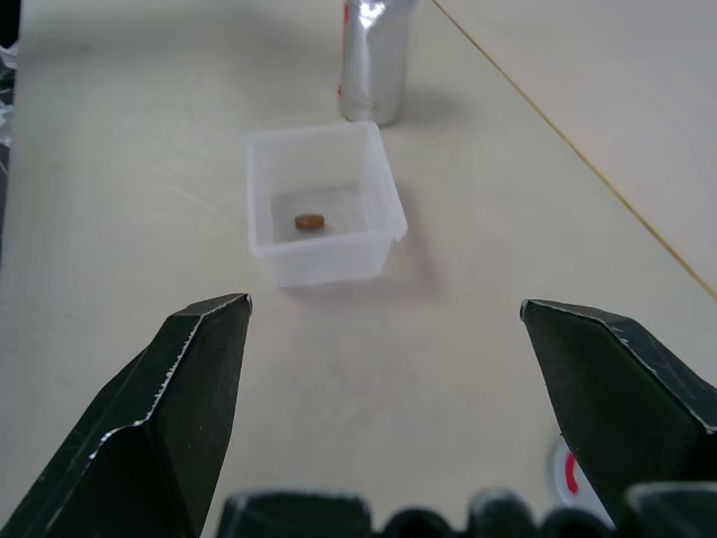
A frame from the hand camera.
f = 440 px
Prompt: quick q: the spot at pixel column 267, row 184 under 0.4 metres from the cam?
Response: Yes

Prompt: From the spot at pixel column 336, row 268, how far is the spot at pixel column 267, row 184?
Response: 0.084 metres

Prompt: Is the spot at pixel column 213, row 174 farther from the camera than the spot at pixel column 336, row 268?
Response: Yes

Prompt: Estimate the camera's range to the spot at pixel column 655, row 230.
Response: It's about 0.277 metres away.

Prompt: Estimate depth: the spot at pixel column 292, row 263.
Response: Maybe 0.238 metres.

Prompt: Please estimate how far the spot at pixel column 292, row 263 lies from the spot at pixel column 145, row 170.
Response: 0.140 metres or so.

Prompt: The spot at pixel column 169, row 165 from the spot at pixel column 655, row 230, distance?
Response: That's roughly 0.322 metres.

